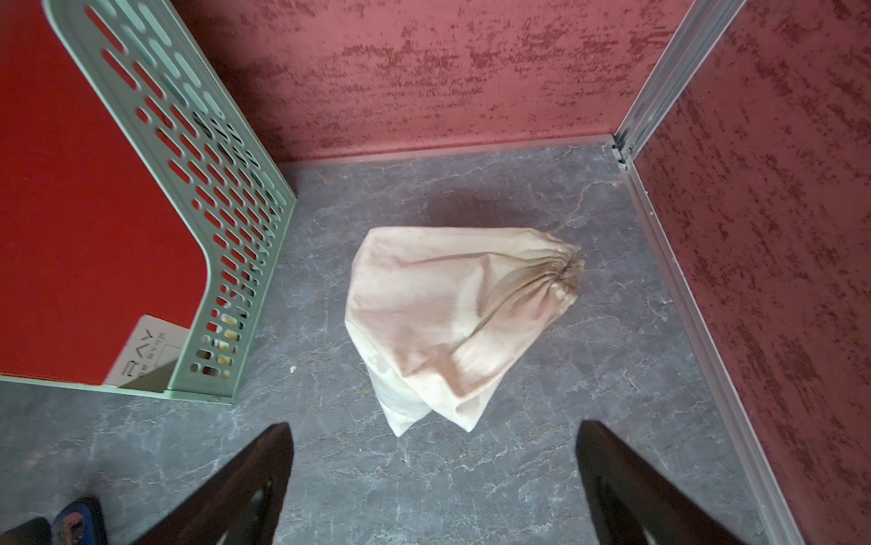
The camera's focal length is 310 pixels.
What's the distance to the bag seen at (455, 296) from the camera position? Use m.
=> roughly 0.256 m
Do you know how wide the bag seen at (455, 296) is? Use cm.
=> roughly 14.3 cm
